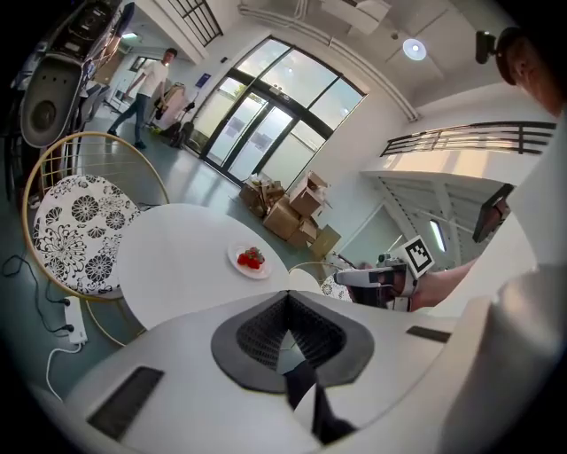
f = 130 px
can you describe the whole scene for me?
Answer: it's a fisheye view of a bright indoor space with a round white table, a gold-framed chair and tall glass doors at the back. cardboard boxes are piled near the doors and a person is walking on the left. another person is partly visible at the right edge, and a dark gripper is at the bottom.
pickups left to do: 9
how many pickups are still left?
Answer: 9 pickups
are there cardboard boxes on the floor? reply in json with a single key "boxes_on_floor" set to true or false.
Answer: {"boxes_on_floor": true}
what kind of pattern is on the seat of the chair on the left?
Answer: black flowers on white
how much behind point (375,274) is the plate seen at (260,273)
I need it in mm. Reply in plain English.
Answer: 192 millimetres more distance.
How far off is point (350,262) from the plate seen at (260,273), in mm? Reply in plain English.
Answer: I'd say 4515 millimetres.
